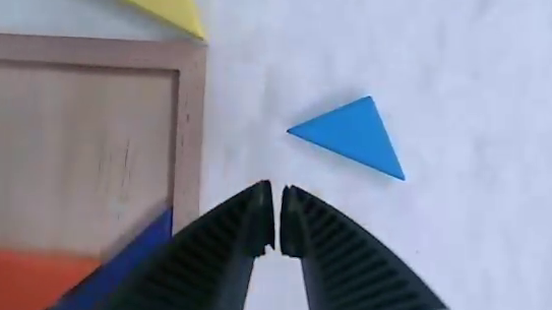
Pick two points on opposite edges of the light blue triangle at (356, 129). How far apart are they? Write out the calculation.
Actual span ≈ 2.5 cm
Endpoints: (345, 157), (370, 96)
Span in pixels = √((370 - 345)² + (157 - 96)²) = 66 px
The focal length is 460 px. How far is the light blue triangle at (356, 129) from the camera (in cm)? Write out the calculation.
Distance = focal length · actual span / span in pixels = 460 · 2.5 / 66 = 17.4 cm
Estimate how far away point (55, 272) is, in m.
0.174
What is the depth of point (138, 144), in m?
0.180
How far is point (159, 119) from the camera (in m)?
0.180
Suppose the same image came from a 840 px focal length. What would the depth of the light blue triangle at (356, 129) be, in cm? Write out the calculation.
Distance = focal length · actual span / span in pixels = 840 · 2.5 / 66 = 31.8 cm
